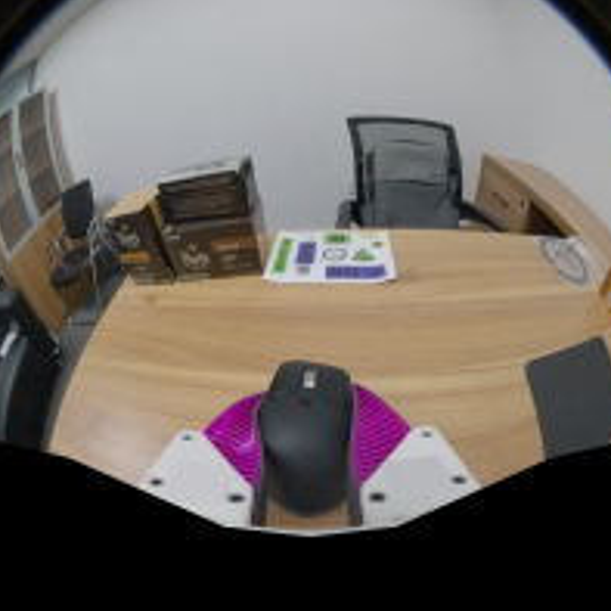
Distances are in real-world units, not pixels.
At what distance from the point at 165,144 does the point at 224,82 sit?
0.550m

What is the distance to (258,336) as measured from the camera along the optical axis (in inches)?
13.32

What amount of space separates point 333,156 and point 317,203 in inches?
12.33

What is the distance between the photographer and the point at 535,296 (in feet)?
1.083

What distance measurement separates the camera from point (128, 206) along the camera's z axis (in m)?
0.338

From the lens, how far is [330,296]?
0.377m

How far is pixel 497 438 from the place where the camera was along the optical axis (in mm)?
205

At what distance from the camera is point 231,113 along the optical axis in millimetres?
1189

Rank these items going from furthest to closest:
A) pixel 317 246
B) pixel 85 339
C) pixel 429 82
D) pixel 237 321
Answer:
pixel 85 339 → pixel 429 82 → pixel 317 246 → pixel 237 321

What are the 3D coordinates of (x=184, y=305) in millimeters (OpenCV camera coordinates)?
(-185, 2, 388)

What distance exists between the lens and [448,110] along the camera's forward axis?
104.5cm

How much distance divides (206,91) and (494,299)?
163.0cm

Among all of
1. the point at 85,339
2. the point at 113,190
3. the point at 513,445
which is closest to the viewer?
the point at 513,445

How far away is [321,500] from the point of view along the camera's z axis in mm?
117

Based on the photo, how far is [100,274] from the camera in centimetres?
175.3

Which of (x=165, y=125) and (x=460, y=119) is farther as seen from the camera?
(x=165, y=125)

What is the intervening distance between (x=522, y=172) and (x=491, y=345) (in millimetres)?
1085

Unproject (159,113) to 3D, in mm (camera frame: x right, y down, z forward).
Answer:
(-903, -1150, 1144)

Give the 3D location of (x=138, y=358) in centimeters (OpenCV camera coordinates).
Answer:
(-23.5, 7.7, 32.3)

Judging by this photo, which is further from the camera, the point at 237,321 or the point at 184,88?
the point at 184,88

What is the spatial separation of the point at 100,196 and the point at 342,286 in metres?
2.194

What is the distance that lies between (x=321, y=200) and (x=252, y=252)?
1.309 m
